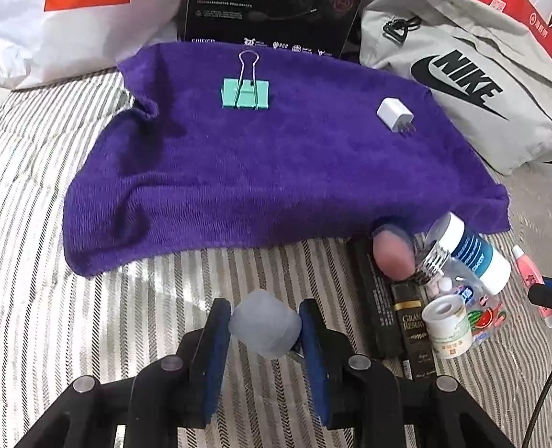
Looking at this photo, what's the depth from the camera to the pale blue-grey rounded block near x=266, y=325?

About 10.3 cm

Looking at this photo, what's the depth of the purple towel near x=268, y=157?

About 21.7 cm

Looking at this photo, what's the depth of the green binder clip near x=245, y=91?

About 24.2 cm

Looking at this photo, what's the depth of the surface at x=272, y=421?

About 12.3 cm

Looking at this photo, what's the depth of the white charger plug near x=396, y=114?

About 27.4 cm

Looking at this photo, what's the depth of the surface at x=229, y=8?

About 27.2 cm

